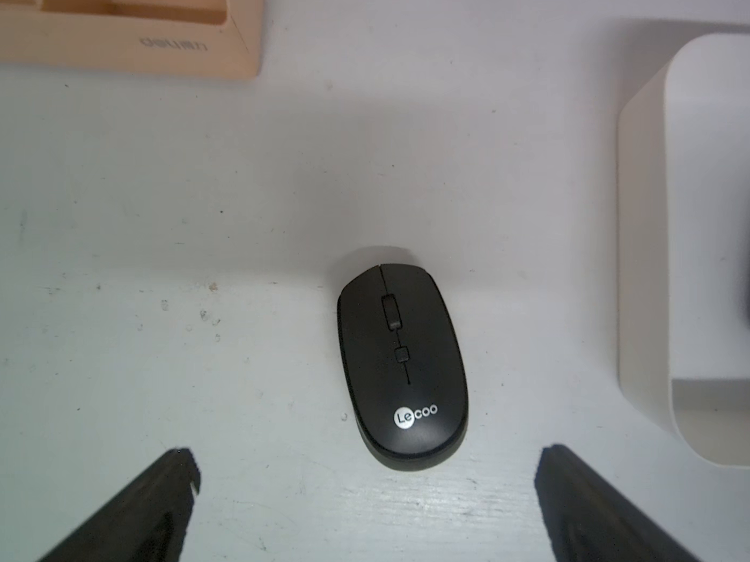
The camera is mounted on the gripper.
Prompt: Quick one: lateral offset from the jaws to the storage box at (158, 7)? In millimetres, please.
Response: left: 117 millimetres

Prompt: What's the approach-axis offset to the scroll wheel at (391, 309) from the fingertips? In millimetres, please.
Response: approx. 86 millimetres

Prompt: What side-to-side motion aligns the claw with the black mouse at (398, 340)? In millimetres, please.
Response: right: 14 millimetres

